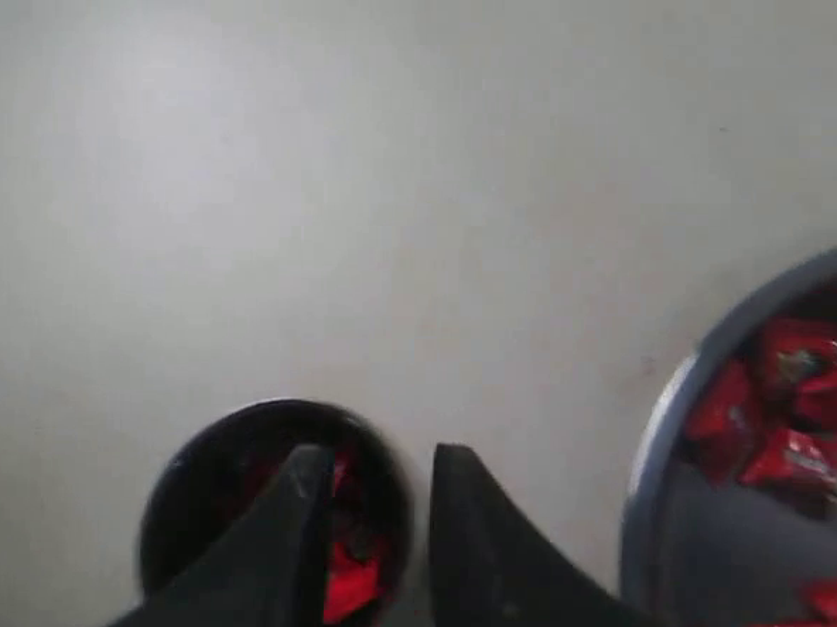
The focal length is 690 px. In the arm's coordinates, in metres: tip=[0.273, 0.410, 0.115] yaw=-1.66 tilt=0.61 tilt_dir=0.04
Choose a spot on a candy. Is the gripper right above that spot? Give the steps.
Candy: pixel (352, 582)
Going straight down, the gripper lands at: (401, 492)
Offset right in the picture ≈ -0.013 m
Offset up in the picture ≈ -0.023 m
Picture right, in the arm's axes = (cos(yaw), sin(yaw)) = (cos(-1.66), sin(-1.66)) = (-0.089, -0.996)
Picture up, in the arm's axes = (-sin(yaw), cos(yaw)) = (0.996, -0.089)
Move = offset right × picture right + offset up × picture up = -0.013 × (-0.089, -0.996) + (-0.023) × (0.996, -0.089) = (-0.022, 0.015) m
Goal = tip + move = (0.273, 0.410) + (-0.022, 0.015) = (0.251, 0.425) m
Distance to move = √((-0.022)² + 0.015²) = 0.027 m
Lined up (within 0.02 m)? 0.027 ≥ 0.02, so no
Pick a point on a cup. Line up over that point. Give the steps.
Cup: pixel (167, 494)
Going straight down, the gripper lands at: (401, 492)
Offset right in the picture ≈ -0.056 m
Offset up in the picture ≈ -0.002 m
Picture right, in the arm's axes = (cos(yaw), sin(yaw)) = (cos(-1.66), sin(-1.66)) = (-0.089, -0.996)
Picture up, in the arm's axes = (-sin(yaw), cos(yaw)) = (0.996, -0.089)
Move = offset right × picture right + offset up × picture up = -0.056 × (-0.089, -0.996) + (-0.002) × (0.996, -0.089) = (0.003, 0.056) m
Goal = tip + move = (0.273, 0.410) + (0.003, 0.056) = (0.276, 0.466) m
Distance to move = √(0.003² + 0.056²) = 0.056 m
Lined up before the move (within 0.02 m)? 0.056 ≥ 0.02, so no
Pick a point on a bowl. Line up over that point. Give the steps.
Bowl: pixel (646, 468)
Going straight down, the gripper lands at: (401, 492)
Offset right in the picture ≈ 0.072 m
Offset up in the picture ≈ 0.007 m
Picture right, in the arm's axes = (cos(yaw), sin(yaw)) = (cos(-1.66), sin(-1.66)) = (-0.089, -0.996)
Picture up, in the arm's axes = (-sin(yaw), cos(yaw)) = (0.996, -0.089)
Move = offset right × picture right + offset up × picture up = 0.072 × (-0.089, -0.996) + 0.007 × (0.996, -0.089) = (0.001, -0.072) m
Goal = tip + move = (0.273, 0.410) + (0.001, -0.072) = (0.274, 0.338) m
Distance to move = √(0.001² + (-0.072)²) = 0.072 m
Lined up before the move (within 0.02 m)? 0.072 ≥ 0.02, so no
